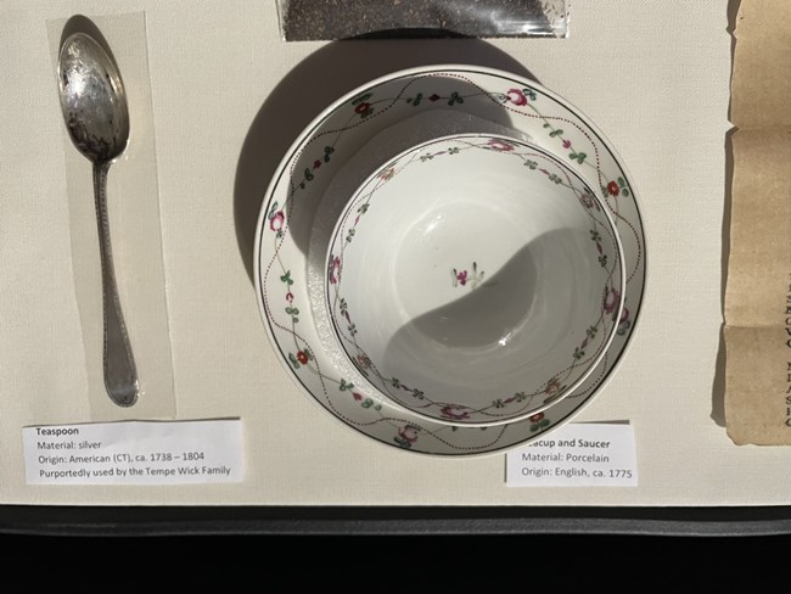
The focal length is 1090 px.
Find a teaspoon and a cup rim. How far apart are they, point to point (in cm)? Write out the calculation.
Teaspoon: pixel (101, 149), depth ≈ 35.6 cm
Cup rim: pixel (589, 364), depth ≈ 33.2 cm
Gap across the image ≈ 16.9 cm
Depth gap = 35.6 - 33.2 = 2.4 cm
Straight-line distance = √(gap across the image² + depth gap²) = √(16.9² + 2.4²) = 17.1 cm
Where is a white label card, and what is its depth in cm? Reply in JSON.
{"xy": [134, 453], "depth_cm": 37.1}
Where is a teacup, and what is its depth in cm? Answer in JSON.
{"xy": [473, 280], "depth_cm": 35.6}
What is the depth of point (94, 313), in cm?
36.7
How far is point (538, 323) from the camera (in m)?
0.35
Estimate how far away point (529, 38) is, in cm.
35.4
